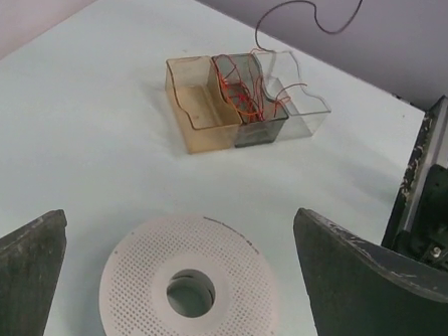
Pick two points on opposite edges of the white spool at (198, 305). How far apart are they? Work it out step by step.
Actual span ≈ 19.5 cm
Edge pixels: (99, 305), (277, 305)
Span in the image = 277 − 99 = 178 px
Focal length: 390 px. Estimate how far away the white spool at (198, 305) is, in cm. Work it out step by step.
Distance from the camera = focal length × actual span / span in the image = 390 × 19.5 / 178 = 42.7 cm
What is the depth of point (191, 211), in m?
0.569
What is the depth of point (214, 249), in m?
0.466
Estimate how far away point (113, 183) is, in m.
0.578
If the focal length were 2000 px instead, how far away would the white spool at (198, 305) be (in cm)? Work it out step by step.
Distance from the camera = focal length × actual span / span in the image = 2000 × 19.5 / 178 = 219.1 cm
